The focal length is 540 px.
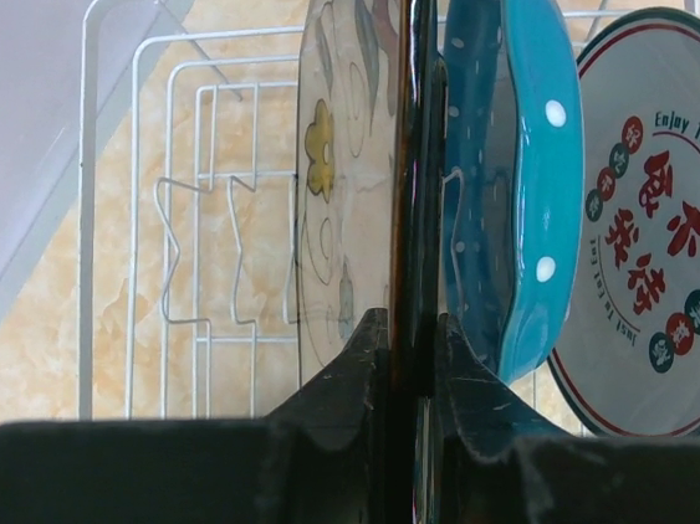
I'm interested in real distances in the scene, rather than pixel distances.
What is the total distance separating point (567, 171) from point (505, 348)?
56 millimetres

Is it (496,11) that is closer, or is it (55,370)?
(496,11)

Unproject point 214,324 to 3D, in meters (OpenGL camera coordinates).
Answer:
(-0.094, -0.044, -0.393)

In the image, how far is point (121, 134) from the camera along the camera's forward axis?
418 millimetres

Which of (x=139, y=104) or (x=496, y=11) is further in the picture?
(x=139, y=104)

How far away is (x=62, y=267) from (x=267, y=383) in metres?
0.18

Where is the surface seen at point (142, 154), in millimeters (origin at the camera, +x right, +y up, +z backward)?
(-151, 79, -414)

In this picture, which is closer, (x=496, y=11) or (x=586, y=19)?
(x=496, y=11)

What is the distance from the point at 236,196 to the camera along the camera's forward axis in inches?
15.59

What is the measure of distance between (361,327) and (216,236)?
0.944 ft

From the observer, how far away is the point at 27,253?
1.409 feet

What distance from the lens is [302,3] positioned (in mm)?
394

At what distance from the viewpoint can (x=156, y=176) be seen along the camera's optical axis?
0.41 metres

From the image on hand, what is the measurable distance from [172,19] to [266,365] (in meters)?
0.27

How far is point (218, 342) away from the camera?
0.39 meters

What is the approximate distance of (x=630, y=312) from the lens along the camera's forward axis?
0.22 m

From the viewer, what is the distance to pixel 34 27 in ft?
1.19
